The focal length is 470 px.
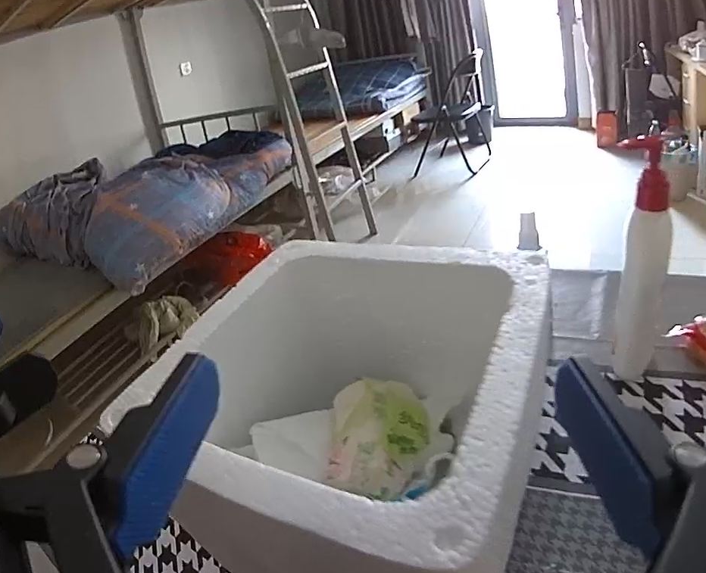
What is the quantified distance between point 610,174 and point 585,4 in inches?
56.60

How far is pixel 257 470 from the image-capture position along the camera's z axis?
0.15m

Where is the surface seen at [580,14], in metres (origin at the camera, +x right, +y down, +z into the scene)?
(1.738, -2.057, 2.800)

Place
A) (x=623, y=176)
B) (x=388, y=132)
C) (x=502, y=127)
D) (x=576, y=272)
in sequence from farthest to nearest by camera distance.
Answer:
(x=502, y=127), (x=388, y=132), (x=623, y=176), (x=576, y=272)

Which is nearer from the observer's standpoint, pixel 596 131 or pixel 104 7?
pixel 104 7

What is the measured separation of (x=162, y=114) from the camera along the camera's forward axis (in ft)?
8.08

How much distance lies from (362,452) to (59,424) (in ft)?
5.07

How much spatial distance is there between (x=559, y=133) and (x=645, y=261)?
137.14 inches

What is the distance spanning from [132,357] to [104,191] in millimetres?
641

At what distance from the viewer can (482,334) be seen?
10.02 inches

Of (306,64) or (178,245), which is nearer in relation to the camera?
(178,245)

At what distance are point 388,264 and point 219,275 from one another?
1.83m

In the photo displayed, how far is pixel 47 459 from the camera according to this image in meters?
1.17

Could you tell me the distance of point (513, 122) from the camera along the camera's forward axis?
3.58 metres

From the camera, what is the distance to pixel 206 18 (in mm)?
2600

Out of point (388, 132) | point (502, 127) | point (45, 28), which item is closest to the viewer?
point (45, 28)

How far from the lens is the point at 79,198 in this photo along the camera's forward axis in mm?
1635

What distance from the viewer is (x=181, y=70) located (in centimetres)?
253.0

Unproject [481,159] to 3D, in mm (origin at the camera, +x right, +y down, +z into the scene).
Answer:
(893, -879, 3064)

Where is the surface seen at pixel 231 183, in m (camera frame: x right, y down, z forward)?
(-0.472, -0.387, 1.717)

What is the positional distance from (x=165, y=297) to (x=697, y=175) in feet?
8.69

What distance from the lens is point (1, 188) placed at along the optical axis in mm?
1701

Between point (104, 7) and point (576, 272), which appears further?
point (104, 7)
